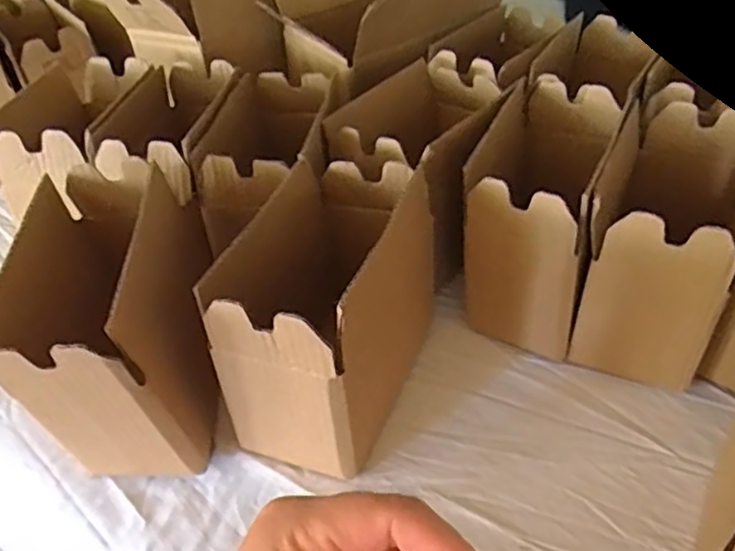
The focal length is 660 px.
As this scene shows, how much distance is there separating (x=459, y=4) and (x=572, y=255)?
1.253 feet

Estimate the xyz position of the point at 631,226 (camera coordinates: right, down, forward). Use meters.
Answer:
(0.189, -0.035, 0.471)

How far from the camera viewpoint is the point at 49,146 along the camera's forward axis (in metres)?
0.619

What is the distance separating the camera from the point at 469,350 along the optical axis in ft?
2.012

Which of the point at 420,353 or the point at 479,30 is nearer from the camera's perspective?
the point at 420,353

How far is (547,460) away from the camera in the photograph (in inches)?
20.00

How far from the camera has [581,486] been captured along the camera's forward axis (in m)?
0.487

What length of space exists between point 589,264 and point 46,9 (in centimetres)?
93.8

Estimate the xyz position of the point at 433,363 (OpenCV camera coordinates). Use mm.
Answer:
(60, 79, 596)

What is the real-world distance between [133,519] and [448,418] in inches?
10.16

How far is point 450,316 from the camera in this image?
65.7 centimetres

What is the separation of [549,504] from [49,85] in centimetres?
65.7

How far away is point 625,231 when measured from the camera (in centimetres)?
47.5

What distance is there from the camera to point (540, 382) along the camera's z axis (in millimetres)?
575

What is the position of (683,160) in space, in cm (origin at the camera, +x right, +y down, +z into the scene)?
(29.5, -10.7, 61.5)

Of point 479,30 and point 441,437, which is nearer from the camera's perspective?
point 441,437

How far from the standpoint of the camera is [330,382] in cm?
42.4

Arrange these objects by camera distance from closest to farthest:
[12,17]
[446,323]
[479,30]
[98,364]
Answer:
[98,364] → [446,323] → [479,30] → [12,17]

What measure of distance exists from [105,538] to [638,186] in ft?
1.839

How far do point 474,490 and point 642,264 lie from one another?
0.208 m

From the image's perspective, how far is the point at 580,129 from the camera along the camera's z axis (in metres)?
0.637

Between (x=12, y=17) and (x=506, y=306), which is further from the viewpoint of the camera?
(x=12, y=17)

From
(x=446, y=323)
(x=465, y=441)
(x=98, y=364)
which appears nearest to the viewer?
(x=98, y=364)
